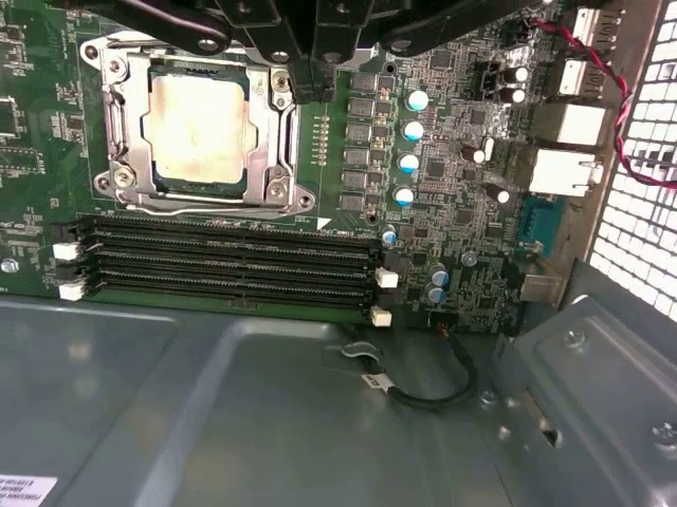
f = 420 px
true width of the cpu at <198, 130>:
47 millimetres
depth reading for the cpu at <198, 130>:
178 millimetres
